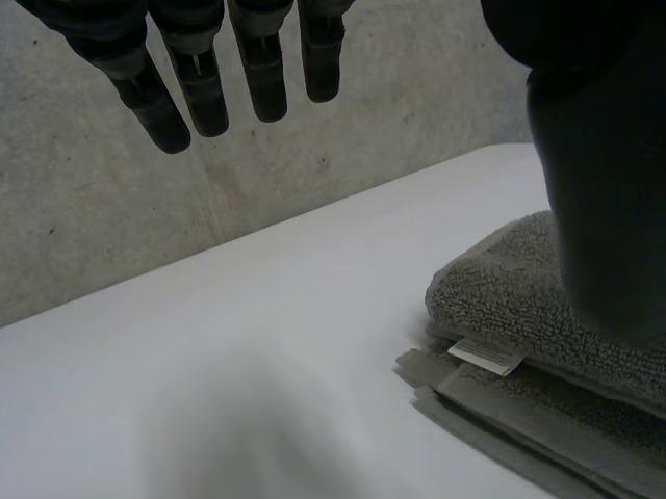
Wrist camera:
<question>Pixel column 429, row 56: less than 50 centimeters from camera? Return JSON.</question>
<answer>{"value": false}</answer>
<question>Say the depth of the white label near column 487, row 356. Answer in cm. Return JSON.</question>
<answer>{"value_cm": 24.9}</answer>
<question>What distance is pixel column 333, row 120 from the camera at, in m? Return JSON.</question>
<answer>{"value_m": 0.711}</answer>
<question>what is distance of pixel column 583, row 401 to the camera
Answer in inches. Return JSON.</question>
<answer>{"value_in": 8.2}</answer>
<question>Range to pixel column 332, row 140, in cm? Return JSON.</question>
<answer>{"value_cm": 71.9}</answer>
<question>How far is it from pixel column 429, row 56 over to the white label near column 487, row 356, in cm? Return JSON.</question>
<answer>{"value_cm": 70.2}</answer>
